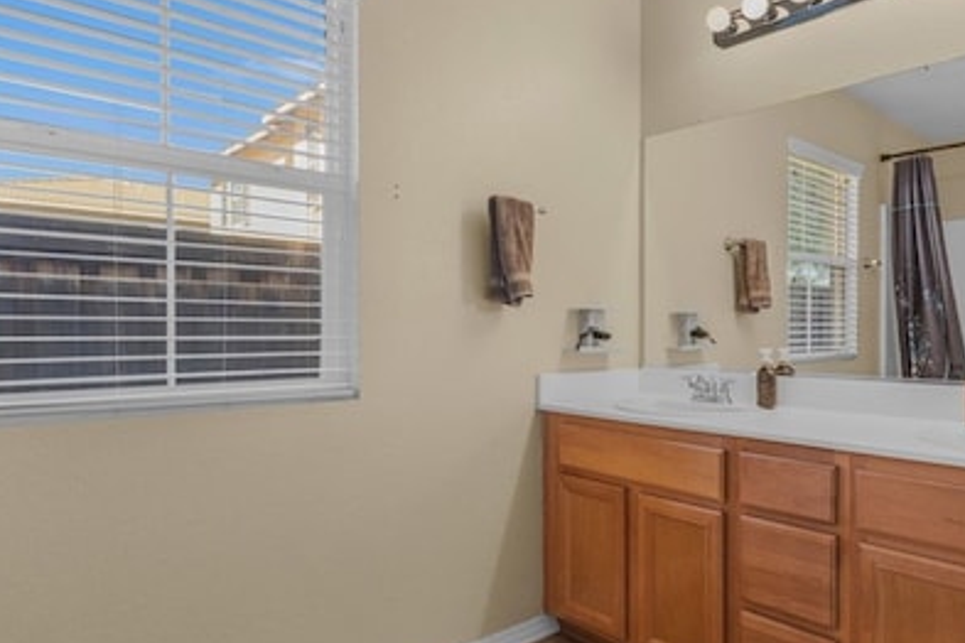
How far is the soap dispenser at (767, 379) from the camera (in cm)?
232.0
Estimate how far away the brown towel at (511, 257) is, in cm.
223.4
